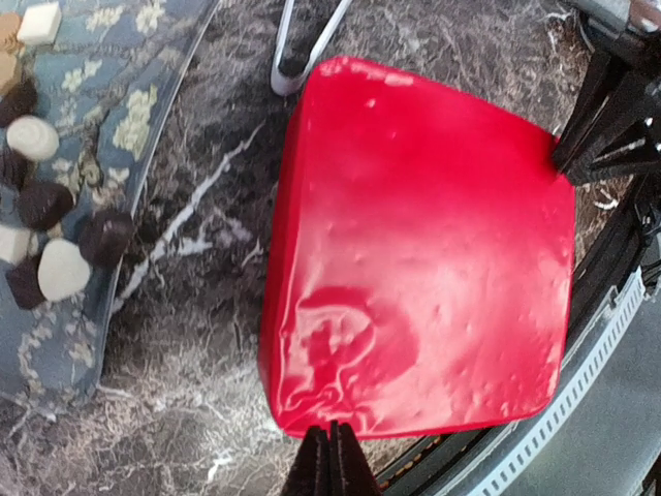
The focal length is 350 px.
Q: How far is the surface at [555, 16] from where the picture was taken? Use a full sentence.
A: From the viewpoint of this photo, the surface at [555, 16] is 29.4 cm away.
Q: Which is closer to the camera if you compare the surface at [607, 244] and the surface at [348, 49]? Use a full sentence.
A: The nearer to the camera, of the surface at [607, 244] and the surface at [348, 49], is the surface at [348, 49].
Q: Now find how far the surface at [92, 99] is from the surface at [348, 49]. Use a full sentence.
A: Measured point to point, the surface at [348, 49] and the surface at [92, 99] are 17.6 cm apart.
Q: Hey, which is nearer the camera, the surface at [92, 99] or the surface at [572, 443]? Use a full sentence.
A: Weighing the surface at [92, 99] against the surface at [572, 443] for camera distance, the nearer is the surface at [92, 99].
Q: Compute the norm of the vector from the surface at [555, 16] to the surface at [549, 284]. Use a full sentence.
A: The distance of the surface at [555, 16] from the surface at [549, 284] is about 35.0 cm.
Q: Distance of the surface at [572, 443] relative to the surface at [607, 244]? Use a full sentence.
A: Measured in 3D, the distance from the surface at [607, 244] to the surface at [572, 443] is 21.7 cm.
